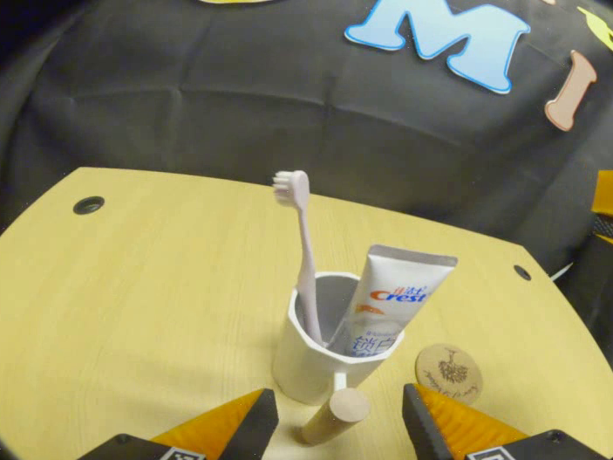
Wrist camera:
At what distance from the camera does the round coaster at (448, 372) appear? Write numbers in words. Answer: Two hundred fifty-seven millimetres
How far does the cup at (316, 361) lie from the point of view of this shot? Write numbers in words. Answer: One hundred sixty millimetres
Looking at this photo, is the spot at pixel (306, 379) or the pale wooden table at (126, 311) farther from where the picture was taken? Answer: The pale wooden table at (126, 311)
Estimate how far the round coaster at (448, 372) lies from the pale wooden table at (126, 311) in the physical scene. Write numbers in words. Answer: Three hundred seventy-six millimetres
